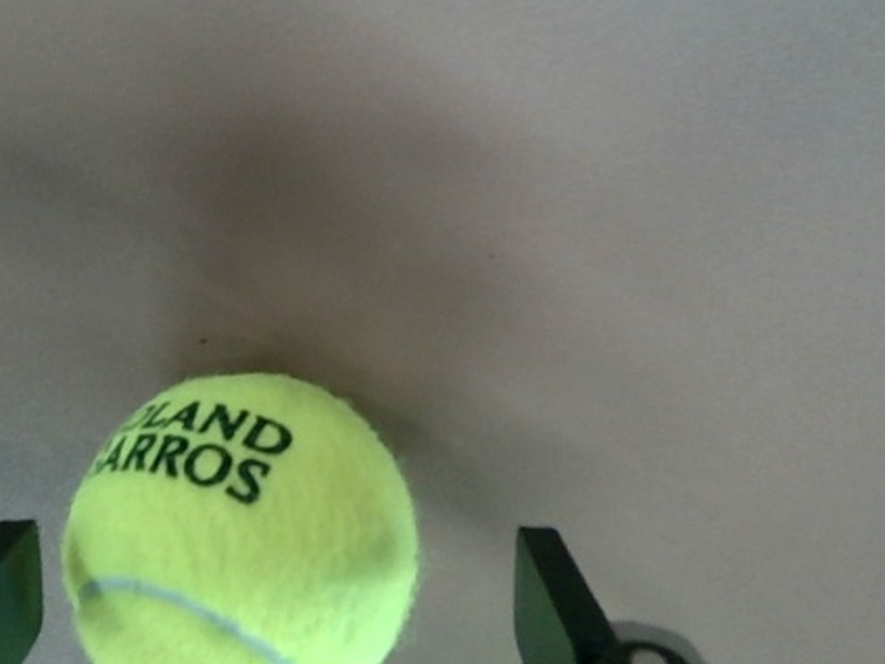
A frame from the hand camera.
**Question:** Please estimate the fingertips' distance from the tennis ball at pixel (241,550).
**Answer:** 0.039 meters away.

